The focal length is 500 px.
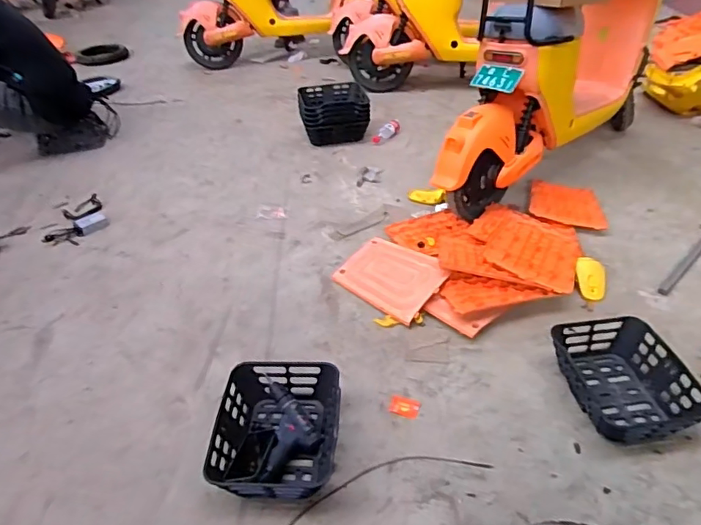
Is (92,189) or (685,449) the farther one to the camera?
(92,189)

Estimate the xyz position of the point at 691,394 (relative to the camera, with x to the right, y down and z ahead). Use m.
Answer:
(0.801, 0.311, 1.178)

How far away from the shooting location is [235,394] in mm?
1199

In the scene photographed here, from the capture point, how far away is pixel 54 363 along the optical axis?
1450 mm

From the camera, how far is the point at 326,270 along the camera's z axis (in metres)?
1.665

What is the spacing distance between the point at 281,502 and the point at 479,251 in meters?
0.956

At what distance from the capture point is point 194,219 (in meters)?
1.930

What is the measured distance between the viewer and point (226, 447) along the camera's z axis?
43.32 inches

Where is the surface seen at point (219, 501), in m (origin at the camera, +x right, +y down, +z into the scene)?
(-0.272, 0.497, 1.042)

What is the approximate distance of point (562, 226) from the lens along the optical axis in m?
1.812

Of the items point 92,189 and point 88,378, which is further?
point 92,189

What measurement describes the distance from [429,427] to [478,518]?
9.21 inches

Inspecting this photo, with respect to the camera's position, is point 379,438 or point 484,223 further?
point 484,223

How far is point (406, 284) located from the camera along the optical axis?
60.40 inches

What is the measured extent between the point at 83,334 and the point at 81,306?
0.453 feet

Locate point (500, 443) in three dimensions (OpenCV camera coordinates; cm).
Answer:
(35.1, 42.3, 117.5)

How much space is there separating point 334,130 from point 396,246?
3.109ft

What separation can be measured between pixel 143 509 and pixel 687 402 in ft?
4.138

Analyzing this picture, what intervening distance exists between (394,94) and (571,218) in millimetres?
1370

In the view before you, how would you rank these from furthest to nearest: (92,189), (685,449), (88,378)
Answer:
1. (92,189)
2. (88,378)
3. (685,449)

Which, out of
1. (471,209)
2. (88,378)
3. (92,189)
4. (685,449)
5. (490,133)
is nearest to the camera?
(685,449)

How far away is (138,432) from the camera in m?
1.265

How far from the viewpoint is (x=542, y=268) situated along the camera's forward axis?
59.86 inches
